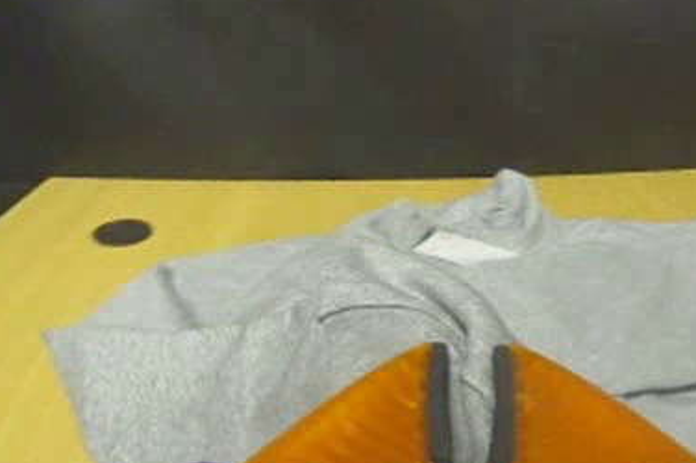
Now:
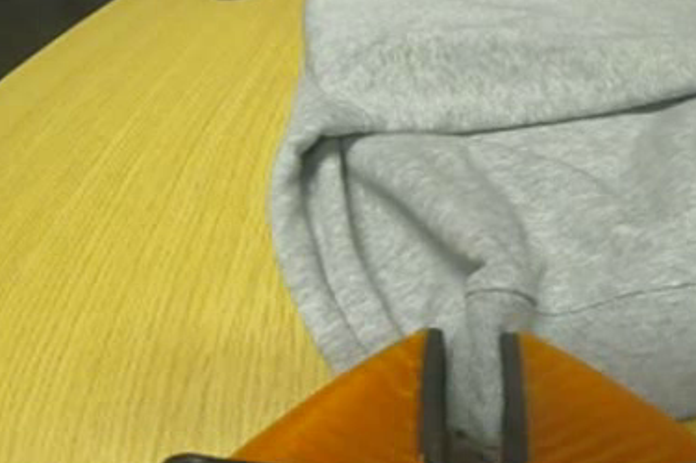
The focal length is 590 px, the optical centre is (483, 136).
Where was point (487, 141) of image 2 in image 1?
out of view
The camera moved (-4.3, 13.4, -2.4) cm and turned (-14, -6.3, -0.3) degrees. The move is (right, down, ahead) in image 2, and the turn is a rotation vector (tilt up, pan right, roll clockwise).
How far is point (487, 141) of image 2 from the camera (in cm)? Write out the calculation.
Same point in image 1: out of view, so can't triangulate
Estimated depth: about 25.2 cm
